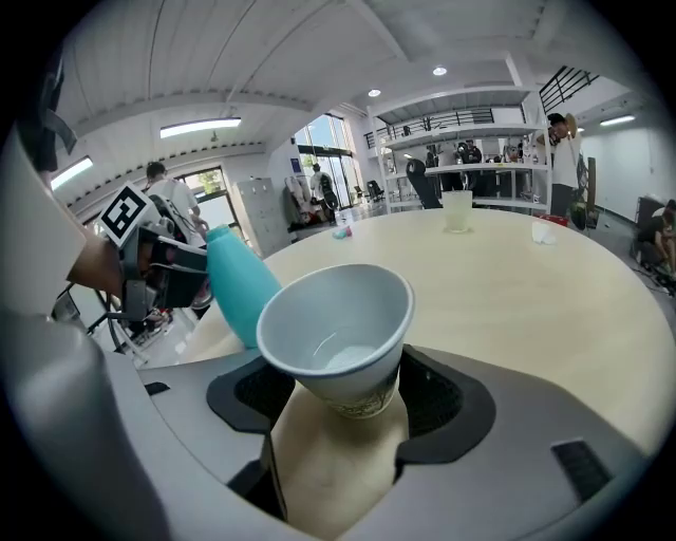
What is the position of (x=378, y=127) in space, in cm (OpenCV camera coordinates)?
(153.7, -651.3, 575.7)

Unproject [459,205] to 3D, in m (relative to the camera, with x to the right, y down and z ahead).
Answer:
(0.279, -0.157, 0.323)

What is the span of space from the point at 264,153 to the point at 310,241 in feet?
15.19

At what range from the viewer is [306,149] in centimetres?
454.8

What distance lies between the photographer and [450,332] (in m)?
0.13

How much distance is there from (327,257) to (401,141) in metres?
2.02

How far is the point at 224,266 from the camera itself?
139mm

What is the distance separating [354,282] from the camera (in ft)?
0.34

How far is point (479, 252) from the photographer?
0.808 feet

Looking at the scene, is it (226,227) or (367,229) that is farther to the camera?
(367,229)

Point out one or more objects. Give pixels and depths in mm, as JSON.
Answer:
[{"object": "cup", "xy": [338, 322], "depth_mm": 104}]

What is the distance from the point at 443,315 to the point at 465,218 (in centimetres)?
31.7

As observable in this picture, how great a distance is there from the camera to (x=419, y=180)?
1317mm

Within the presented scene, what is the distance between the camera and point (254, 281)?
0.497 feet

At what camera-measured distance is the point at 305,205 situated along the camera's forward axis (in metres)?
4.50

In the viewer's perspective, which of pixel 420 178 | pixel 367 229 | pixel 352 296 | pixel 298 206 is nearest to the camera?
pixel 352 296

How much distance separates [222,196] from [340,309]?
15.277 ft

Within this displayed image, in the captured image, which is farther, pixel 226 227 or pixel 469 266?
pixel 469 266
